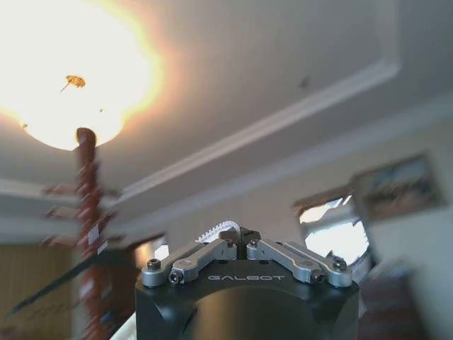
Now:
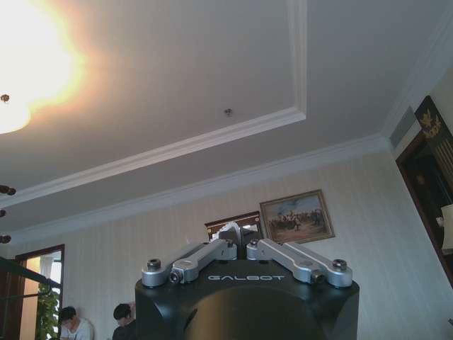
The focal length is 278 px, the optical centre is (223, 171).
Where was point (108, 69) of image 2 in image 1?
[181, 65]
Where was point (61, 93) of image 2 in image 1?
[144, 97]
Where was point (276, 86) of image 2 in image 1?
[358, 42]
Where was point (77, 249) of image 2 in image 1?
[176, 235]
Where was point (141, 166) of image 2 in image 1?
[223, 153]
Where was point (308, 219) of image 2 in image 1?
[411, 189]
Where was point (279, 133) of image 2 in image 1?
[366, 96]
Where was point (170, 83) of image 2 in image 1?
[241, 65]
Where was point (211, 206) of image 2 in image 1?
[297, 184]
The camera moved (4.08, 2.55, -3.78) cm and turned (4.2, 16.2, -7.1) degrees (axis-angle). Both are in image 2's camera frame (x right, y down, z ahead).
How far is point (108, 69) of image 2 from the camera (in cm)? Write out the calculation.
Same point in image 1: (181, 65)
Lens distortion: small
Corrected for the turn = (181, 65) rotated by (-4.2, -16.2, 7.1) degrees = (111, 71)
Parallax in x = 111 − 108 = 3 px, too small to triangulate
Depth by eye ≈ 199.0 cm
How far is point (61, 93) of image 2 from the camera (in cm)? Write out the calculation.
Same point in image 1: (144, 97)
Lens distortion: small
Corrected for the turn = (144, 97) rotated by (-4.2, -16.2, 7.1) degrees = (62, 95)
Parallax in y = 95 − 93 = 2 px, too small to triangulate
Depth by eye ≈ 212.8 cm
